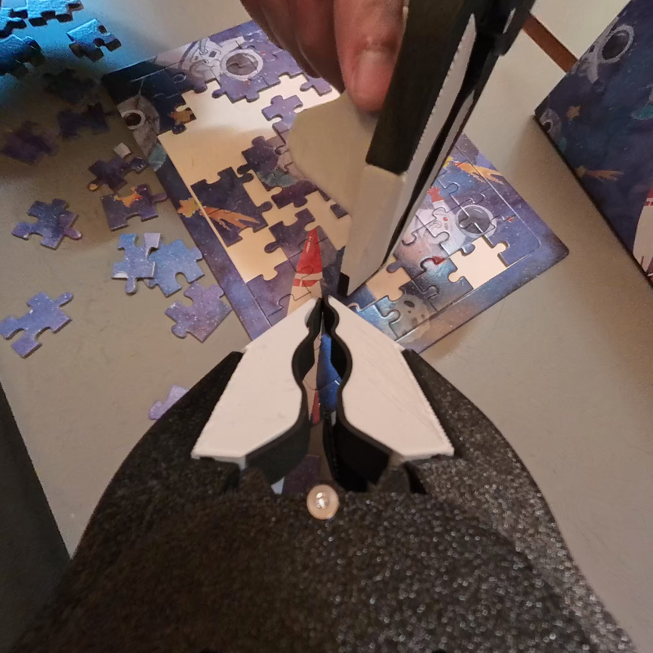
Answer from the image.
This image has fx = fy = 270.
> Where along the depth axis is the jigsaw puzzle at (523,268), counting from the camera? Reply in plain English.
Close to 18.5 cm.
> Where along the depth axis is the tabletop at (530,406), counting from the camera? Reply in plain English.
Close to 16.4 cm.
> Where along the depth axis is the surface at (438,274), counting from the camera? Reply in plain English.
Close to 18.3 cm.
> Where along the depth axis is the surface at (312,57), counting from the camera? Reply in plain English.
Close to 11.4 cm.
> Where along the depth axis is the surface at (62,295), counting from the camera? Reply in plain English.
Close to 16.8 cm.
> Where along the depth axis is the surface at (618,638), counting from the camera? Reply in plain English.
Close to 4.0 cm.
